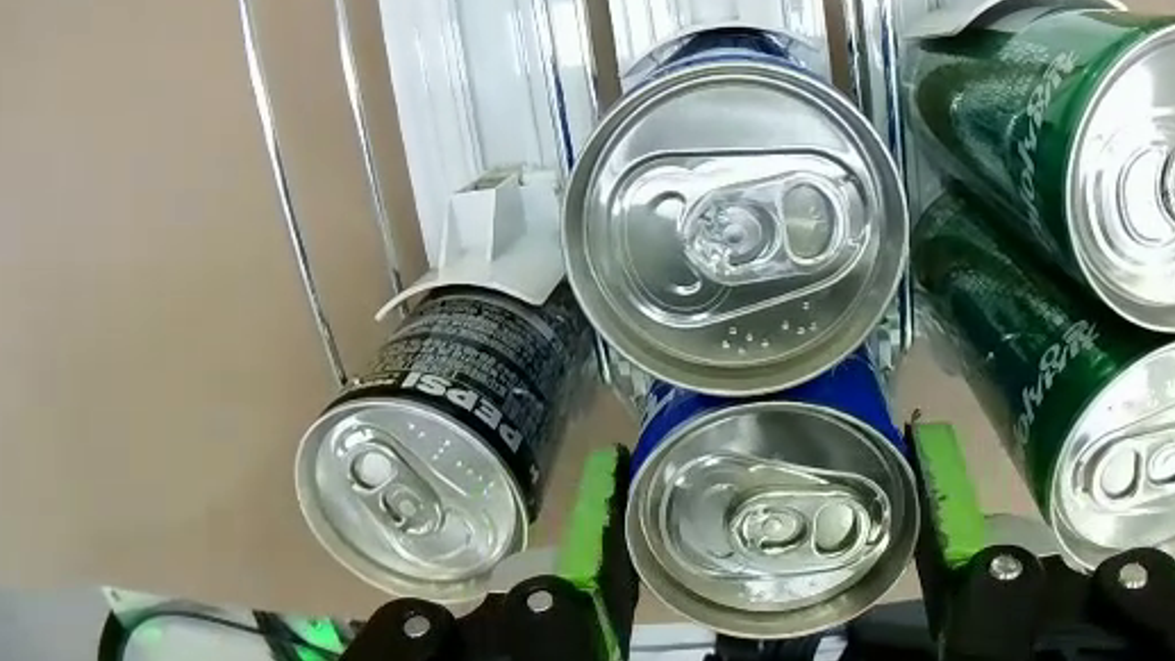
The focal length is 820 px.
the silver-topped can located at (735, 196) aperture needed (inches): 1.9
